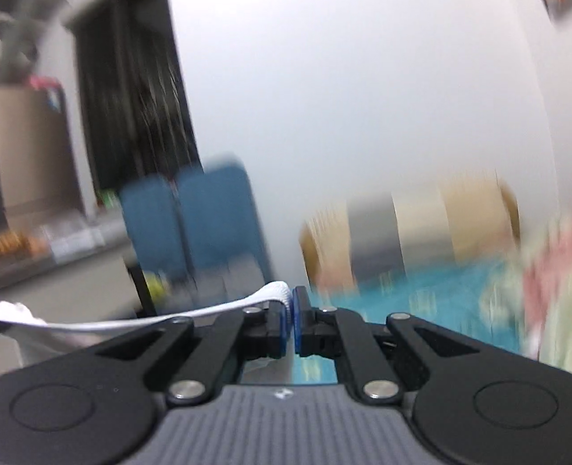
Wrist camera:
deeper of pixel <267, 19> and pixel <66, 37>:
pixel <66, 37>
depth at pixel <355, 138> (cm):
125
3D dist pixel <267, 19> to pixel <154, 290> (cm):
126
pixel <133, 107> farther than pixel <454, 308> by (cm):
93
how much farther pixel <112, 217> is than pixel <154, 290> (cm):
45
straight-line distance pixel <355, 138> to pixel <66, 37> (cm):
208
